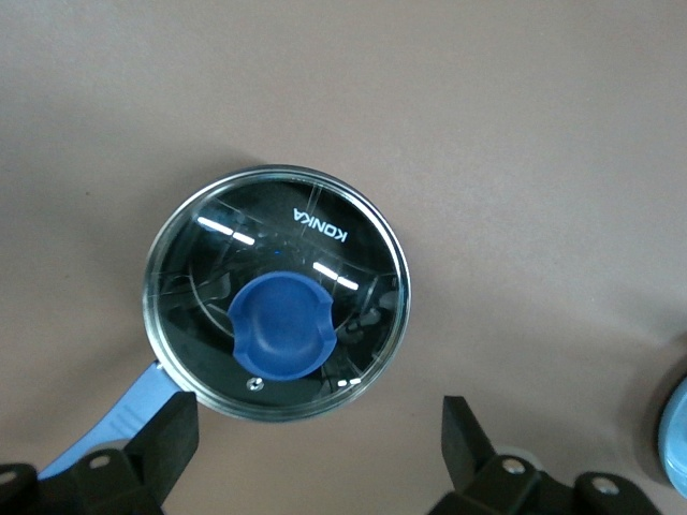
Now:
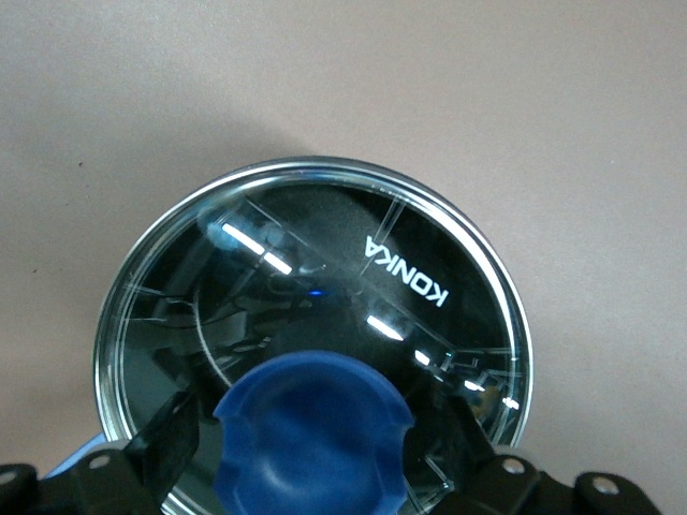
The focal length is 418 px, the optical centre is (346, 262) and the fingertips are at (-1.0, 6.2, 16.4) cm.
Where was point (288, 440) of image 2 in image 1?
[269, 328]
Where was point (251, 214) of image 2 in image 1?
[221, 207]
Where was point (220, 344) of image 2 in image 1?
[216, 298]
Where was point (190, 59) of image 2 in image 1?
[153, 106]
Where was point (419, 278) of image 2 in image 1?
[328, 227]
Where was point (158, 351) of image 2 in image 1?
[170, 312]
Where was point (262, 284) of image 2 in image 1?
[237, 253]
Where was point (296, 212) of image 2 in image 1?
[250, 201]
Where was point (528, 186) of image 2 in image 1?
[406, 156]
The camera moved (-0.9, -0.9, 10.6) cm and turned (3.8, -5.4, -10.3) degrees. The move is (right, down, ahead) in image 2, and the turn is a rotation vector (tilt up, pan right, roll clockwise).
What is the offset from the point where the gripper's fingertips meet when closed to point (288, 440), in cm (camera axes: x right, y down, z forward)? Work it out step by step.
Same point in image 1: (269, 328)
Lens distortion: small
Corrected for the turn = (269, 328) rotated by (-3.8, 5.4, 10.3) degrees = (295, 344)
Shift in y = 344 − 440 = -96 px
Pixels from centre = 344 − 262 = 82 px
Depth = (focal length × move down − pixels from centre × move ahead) ÷ shift = (418 × (-0.9) − 82 × 10.6) ÷ (-96) = (-376.2 − 869.2) ÷ (-96) = -1245.4 ÷ (-96) = 13.0 cm
Right of the camera = (x − centre x) × depth ÷ focal length = (288 − 346) × 13.0 ÷ 418 = -1.8 cm
Down from the camera = (y − centre y) × depth ÷ focal length = (440 − 262) × 13.0 ÷ 418 = 5.5 cm
From the fingertips = (right, down, depth) − fingertips = (-1.8, 5.5, 13.0) − (-1.0, 6.2, 16.4) = (-0.8, -0.7, -3.4) cm
Between the fingers? maybe
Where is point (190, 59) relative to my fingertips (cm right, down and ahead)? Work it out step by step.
Same point in image 1: (153, 106)
Lens distortion: small
Corrected for the turn = (153, 106) rotated by (-3.8, 5.4, 10.3) degrees = (229, 115)
Shift in y = 115 − 59 = 56 px
Pixels from centre = 115 − 262 = -147 px
Depth = (focal length × move down − pixels from centre × move ahead) ÷ shift = (418 × (-0.9) − (-147) × 10.6) ÷ 56 = (-376.2 − (-1558.2)) ÷ 56 = 1182 ÷ 56 = 21.1 cm
Right of the camera ≈ -8.0 cm
Down from the camera ≈ -10.4 cm
From the fingertips = (right, down, depth) − fingertips = (-8.0, -10.4, 21.1) − (-1.0, 6.2, 16.4) = (-7.0, -16.6, 4.7) cm
Between the fingers? no
